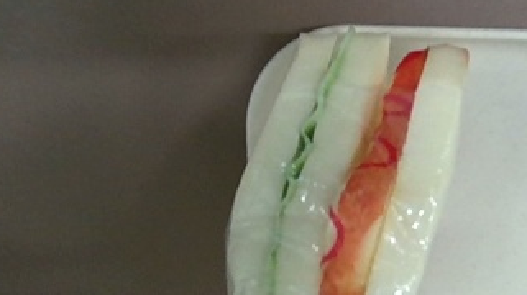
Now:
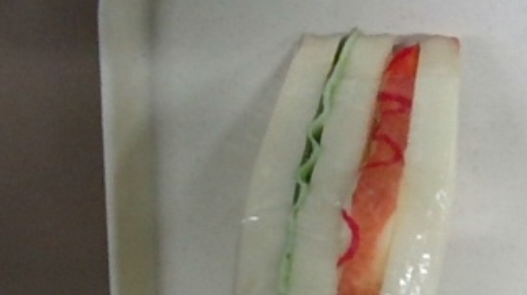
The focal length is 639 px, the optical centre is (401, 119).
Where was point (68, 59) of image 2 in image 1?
[214, 159]
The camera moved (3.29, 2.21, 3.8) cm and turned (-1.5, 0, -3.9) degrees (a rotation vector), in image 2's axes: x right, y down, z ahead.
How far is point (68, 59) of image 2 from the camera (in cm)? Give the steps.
Match in image 1: (214, 159)
Lens distortion: small
Without the rotation = (214, 159) rotated by (1.5, 0, 3.9) degrees = (212, 129)
Shift in x = 212 - 68 = 144 px
Pixels from centre = 212 - 401 = -189 px
Depth = (focal length × move right - pixels from centre × move ahead) / shift = (639 × 3.29 - (-189) × 3.8) / 144 = (2102.31 - (-718.2)) / 144 = 2820.51 / 144 = 19.6 cm
